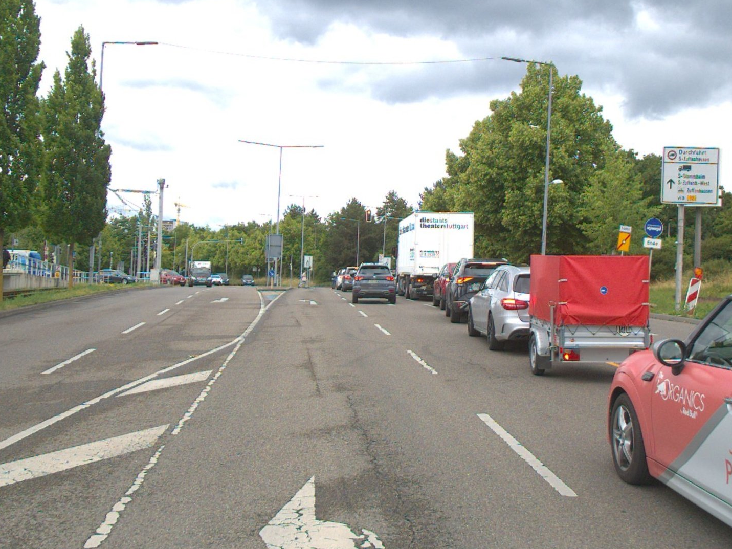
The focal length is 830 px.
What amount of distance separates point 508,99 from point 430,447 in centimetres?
4286

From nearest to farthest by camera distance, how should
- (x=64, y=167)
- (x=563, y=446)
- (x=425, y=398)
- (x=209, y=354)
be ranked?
(x=563, y=446)
(x=425, y=398)
(x=209, y=354)
(x=64, y=167)

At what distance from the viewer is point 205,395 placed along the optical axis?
9.10 m

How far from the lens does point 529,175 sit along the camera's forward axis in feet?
143

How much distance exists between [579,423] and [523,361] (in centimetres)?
482

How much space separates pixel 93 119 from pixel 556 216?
22900 mm

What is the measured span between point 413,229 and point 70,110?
15410 mm

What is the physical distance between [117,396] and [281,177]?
6058 cm

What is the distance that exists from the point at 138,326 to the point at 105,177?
18.8 m

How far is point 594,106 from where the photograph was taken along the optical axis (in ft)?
146

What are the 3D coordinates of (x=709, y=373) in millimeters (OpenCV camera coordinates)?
(1998, 545, 4843)

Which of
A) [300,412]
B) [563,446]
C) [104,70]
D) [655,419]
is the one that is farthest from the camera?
[104,70]

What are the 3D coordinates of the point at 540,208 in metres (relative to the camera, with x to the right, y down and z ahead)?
(8.99, -3.24, 42.62)

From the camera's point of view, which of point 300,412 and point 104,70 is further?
point 104,70

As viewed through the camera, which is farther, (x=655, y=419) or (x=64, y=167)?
(x=64, y=167)

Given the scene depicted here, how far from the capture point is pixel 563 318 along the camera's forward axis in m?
10.7

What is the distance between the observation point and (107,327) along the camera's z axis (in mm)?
17920

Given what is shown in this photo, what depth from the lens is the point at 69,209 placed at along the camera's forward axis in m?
34.2

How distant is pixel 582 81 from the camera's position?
46.2m

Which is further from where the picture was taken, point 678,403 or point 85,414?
point 85,414

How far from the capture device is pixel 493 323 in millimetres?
14850

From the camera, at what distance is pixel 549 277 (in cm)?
1155

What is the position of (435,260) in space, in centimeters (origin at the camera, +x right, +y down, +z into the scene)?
(297, -59, 3554)
